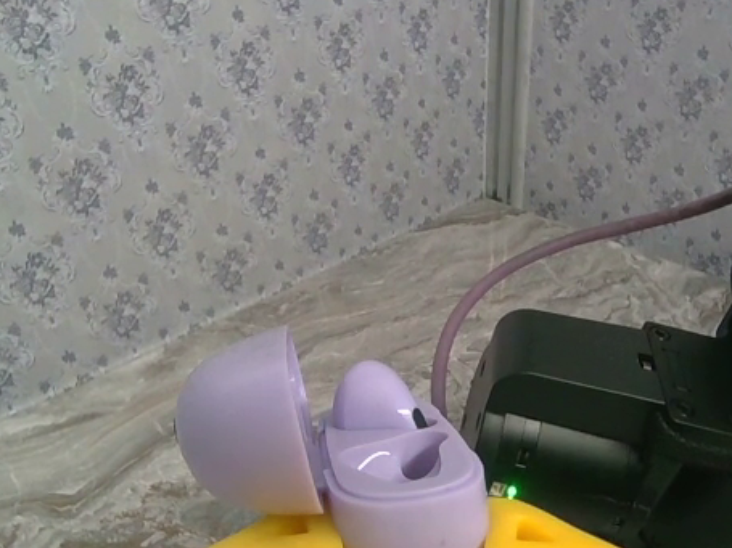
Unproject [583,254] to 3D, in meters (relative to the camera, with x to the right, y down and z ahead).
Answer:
(0.251, -0.022, 0.719)

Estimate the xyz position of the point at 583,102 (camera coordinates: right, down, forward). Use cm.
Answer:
(27.3, -21.5, 78.5)

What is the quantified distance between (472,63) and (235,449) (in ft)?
2.659

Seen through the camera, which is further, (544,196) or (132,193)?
(544,196)

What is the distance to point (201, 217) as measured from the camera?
634 millimetres

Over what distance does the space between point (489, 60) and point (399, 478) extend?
82.5 centimetres

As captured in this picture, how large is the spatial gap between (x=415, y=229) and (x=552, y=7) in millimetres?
318

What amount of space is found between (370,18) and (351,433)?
66.7 centimetres

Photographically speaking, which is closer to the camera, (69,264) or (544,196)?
(69,264)

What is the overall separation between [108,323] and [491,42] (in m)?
0.575

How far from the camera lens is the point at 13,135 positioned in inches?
19.96

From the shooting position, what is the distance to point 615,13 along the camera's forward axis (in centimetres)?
71.3

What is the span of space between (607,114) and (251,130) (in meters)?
0.430

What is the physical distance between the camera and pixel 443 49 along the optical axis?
0.775m

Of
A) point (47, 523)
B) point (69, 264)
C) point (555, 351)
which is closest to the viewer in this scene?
point (555, 351)

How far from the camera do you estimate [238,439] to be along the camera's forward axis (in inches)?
2.90

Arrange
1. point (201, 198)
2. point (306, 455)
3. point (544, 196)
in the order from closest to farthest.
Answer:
point (306, 455), point (201, 198), point (544, 196)

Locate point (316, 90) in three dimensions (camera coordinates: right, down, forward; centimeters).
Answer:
(-5.1, -19.1, 67.5)

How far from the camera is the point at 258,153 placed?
652mm

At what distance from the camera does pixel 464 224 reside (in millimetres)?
810

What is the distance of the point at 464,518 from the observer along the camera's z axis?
73 millimetres

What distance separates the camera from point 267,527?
7.8 centimetres

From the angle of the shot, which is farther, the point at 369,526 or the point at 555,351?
the point at 555,351
